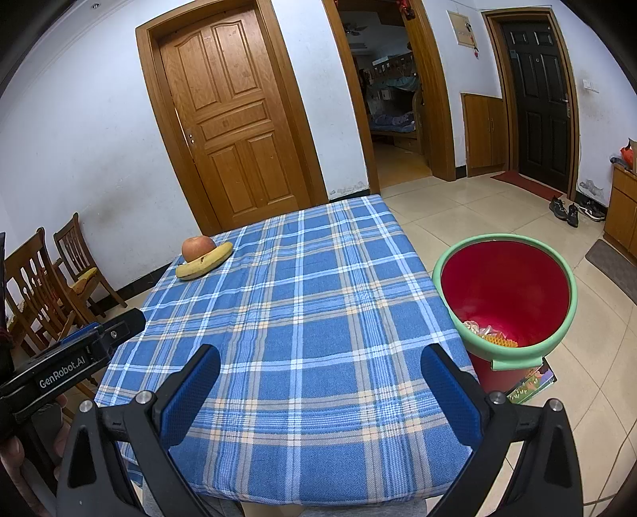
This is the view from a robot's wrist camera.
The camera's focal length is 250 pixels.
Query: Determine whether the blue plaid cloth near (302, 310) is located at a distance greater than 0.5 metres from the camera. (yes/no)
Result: No.
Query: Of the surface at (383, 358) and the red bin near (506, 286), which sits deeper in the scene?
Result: The farther one is the red bin near (506, 286).
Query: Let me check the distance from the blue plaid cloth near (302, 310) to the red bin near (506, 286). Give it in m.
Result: Estimated: 0.410 metres.
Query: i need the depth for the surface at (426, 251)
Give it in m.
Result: Maybe 1.250 metres.
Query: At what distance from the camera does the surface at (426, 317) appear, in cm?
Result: Estimated at 25.2 centimetres.
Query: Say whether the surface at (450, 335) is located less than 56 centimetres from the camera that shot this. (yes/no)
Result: Yes.
